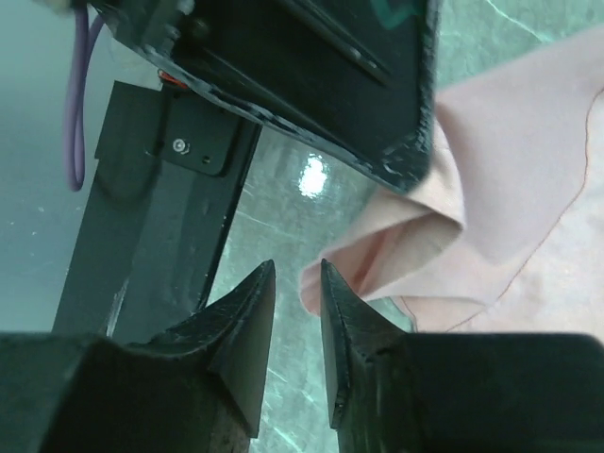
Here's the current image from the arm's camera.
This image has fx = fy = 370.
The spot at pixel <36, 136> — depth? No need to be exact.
0.32 m
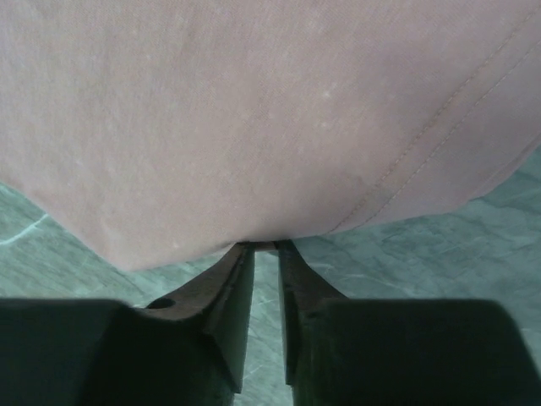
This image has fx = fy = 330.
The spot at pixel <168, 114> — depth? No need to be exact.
0.13 m
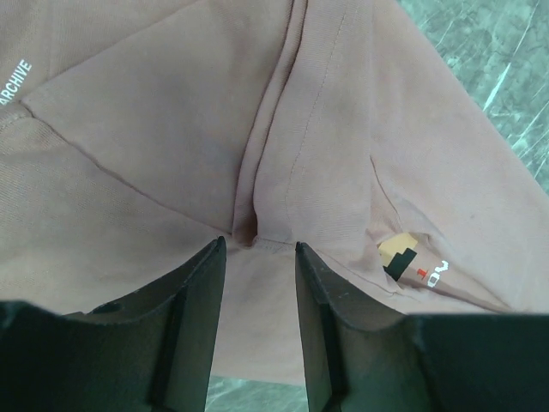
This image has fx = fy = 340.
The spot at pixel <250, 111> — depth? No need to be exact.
0.15 m
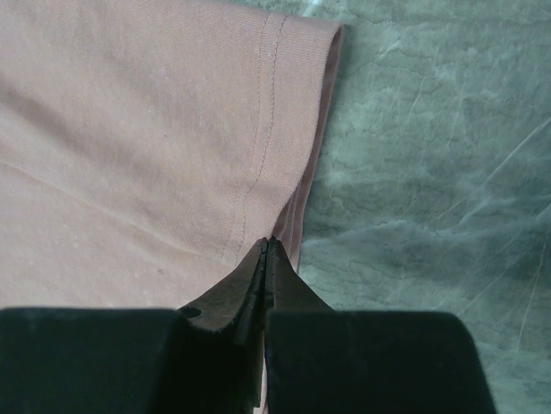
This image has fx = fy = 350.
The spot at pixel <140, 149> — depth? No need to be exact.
0.17 m
